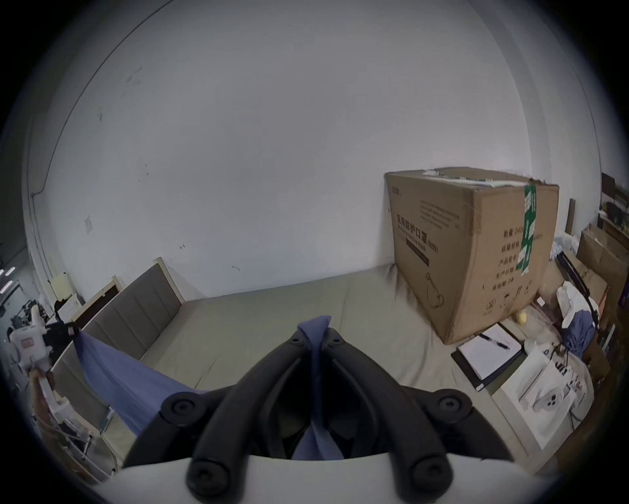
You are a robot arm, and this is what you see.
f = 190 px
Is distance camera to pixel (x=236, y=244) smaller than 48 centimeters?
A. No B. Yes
A
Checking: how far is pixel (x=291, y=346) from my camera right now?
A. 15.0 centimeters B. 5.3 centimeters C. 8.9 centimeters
C
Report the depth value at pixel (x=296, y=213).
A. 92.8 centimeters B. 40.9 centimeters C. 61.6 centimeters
A
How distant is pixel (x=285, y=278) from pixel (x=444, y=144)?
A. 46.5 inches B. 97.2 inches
A
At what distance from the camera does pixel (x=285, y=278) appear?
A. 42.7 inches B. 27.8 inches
A
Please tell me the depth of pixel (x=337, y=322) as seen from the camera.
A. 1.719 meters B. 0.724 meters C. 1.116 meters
B
